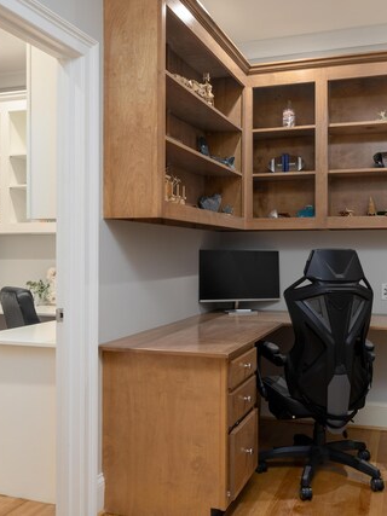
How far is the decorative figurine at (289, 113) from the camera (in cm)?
366.4
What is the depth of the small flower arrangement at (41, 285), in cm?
410.2
